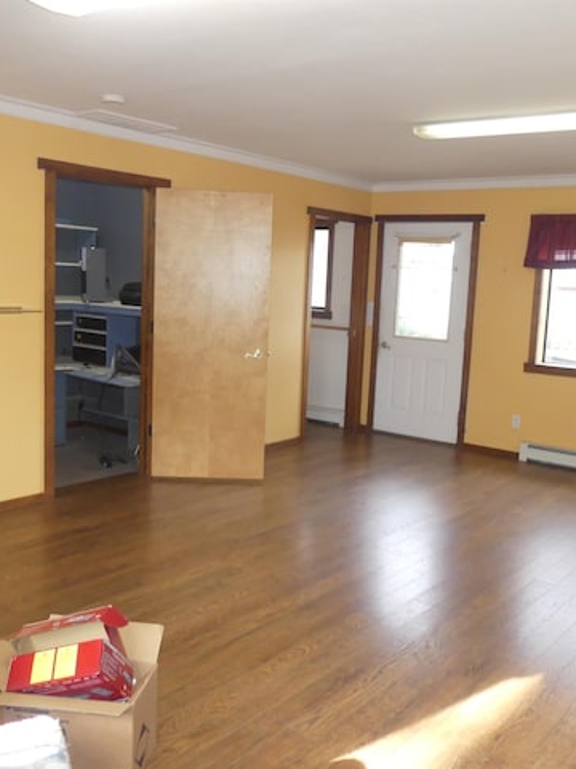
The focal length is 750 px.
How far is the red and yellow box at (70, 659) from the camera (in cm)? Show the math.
Edge pixels: (6, 680), (135, 680)
Real size ≈ 32.7 cm
Size in pixels = 135 − 6 = 129 px
Distance = focal length × real size / size in pixels = 750 × 32.7 / 129 = 190.1 cm
